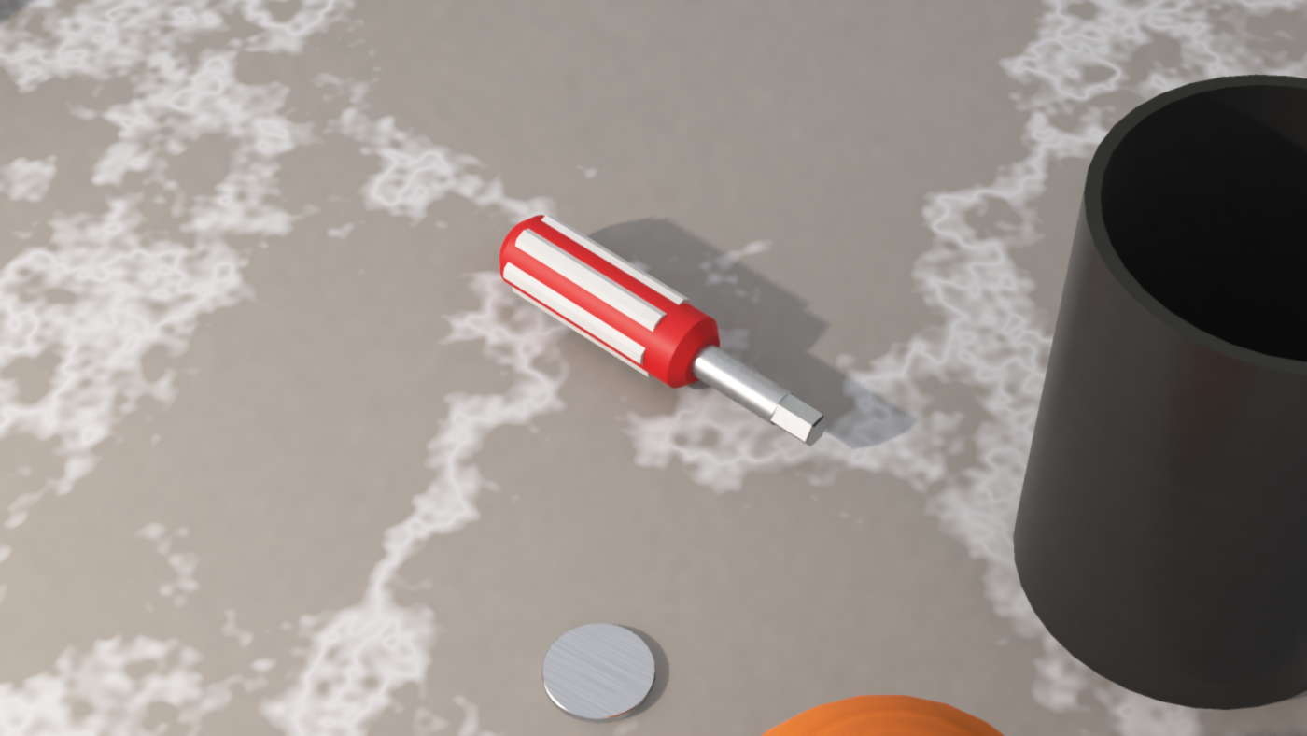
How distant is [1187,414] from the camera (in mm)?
420

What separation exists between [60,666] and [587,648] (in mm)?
110

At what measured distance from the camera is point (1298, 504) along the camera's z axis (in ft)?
1.406

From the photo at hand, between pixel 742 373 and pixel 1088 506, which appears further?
pixel 742 373

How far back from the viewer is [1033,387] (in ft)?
1.765

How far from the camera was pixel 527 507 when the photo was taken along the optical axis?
51.4 centimetres

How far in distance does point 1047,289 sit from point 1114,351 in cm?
13.4

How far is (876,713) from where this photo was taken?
40.7 cm

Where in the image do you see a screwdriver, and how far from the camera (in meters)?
[639,319], 0.526 meters

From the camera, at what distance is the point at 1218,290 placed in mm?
494

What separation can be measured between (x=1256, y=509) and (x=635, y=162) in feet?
0.685

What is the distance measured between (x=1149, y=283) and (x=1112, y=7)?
6.31 inches

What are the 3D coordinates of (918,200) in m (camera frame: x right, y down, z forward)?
(0.066, -0.042, 0.578)

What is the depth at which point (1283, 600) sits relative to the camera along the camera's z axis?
45.2 cm

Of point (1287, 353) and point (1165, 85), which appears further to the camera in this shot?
point (1165, 85)

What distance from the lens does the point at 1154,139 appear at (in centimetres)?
45.2

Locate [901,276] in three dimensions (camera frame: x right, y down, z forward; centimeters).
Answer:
(6.0, -2.2, 56.1)

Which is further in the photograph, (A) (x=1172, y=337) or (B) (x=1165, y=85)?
(B) (x=1165, y=85)
